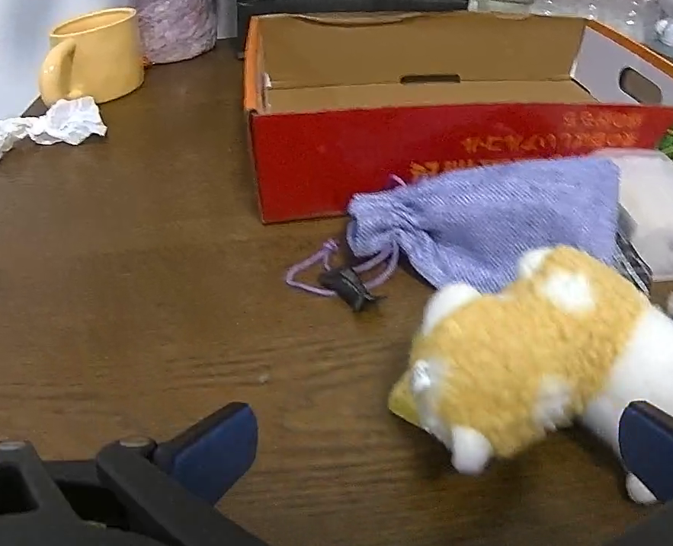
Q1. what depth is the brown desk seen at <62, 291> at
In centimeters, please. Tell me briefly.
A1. That's 30 cm.

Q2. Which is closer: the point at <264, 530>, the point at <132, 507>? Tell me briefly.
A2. It looks like the point at <132, 507> is nearer.

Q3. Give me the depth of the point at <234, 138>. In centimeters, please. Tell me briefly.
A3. That's 44 cm.

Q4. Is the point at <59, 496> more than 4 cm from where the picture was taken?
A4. Yes.

